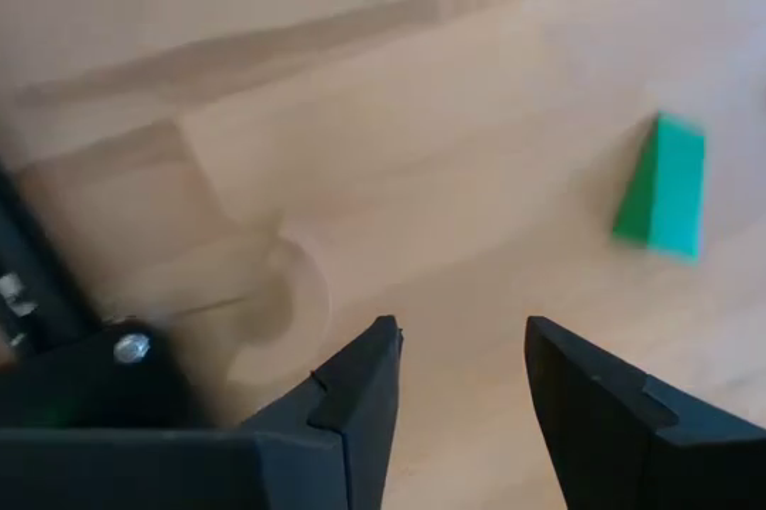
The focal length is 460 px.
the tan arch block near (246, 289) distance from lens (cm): 19
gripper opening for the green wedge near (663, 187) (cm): 3
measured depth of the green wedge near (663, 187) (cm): 21
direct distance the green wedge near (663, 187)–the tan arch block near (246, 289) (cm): 19
